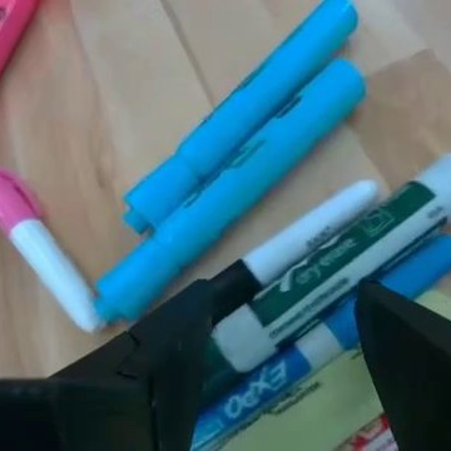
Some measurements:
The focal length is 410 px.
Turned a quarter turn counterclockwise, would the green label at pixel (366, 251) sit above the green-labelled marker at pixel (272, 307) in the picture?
yes
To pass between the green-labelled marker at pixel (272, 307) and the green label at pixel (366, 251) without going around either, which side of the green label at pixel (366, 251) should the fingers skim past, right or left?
left
